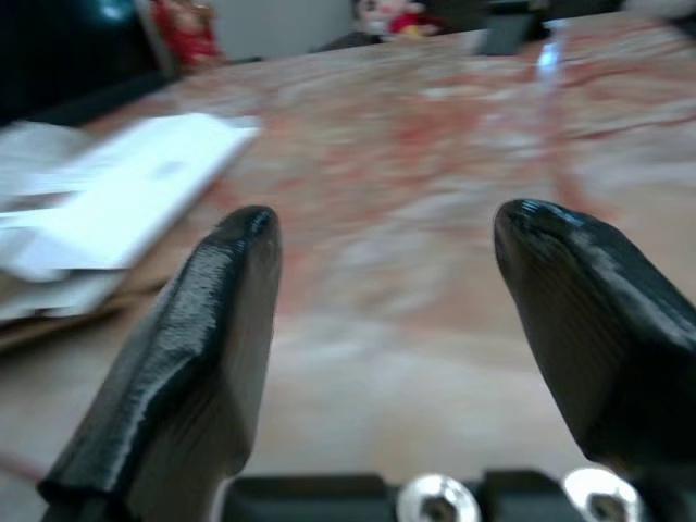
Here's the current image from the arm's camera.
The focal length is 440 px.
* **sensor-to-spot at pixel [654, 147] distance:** 308 millimetres
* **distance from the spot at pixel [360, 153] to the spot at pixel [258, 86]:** 422 millimetres
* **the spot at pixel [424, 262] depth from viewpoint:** 248 millimetres
